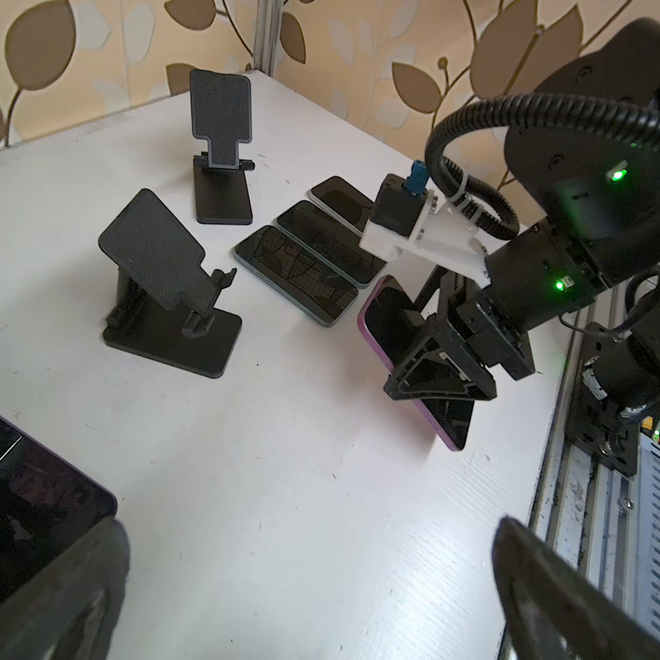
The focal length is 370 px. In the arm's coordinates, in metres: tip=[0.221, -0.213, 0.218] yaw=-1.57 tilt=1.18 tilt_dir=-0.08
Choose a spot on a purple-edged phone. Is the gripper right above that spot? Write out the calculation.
Purple-edged phone: at (388, 323)
Going straight down, the gripper lands at: (250, 619)
Offset right in the picture ≈ 0.088 m
Offset up in the picture ≈ 0.176 m
Picture right, in the arm's axes = (cos(yaw), sin(yaw)) = (cos(-1.57), sin(-1.57)) = (0.001, -1.000)
Picture up, in the arm's axes = (-sin(yaw), cos(yaw)) = (1.000, 0.001)
Move = offset right × picture right + offset up × picture up = 0.088 × (0.001, -1.000) + 0.176 × (1.000, 0.001) = (0.176, -0.088) m
New position = tip + move = (0.221, -0.213) + (0.176, -0.088) = (0.397, -0.301) m
Distance to move = √(0.176² + (-0.088)²) = 0.197 m
Lined up (within 0.02 m)? 0.197 ≥ 0.02, so no
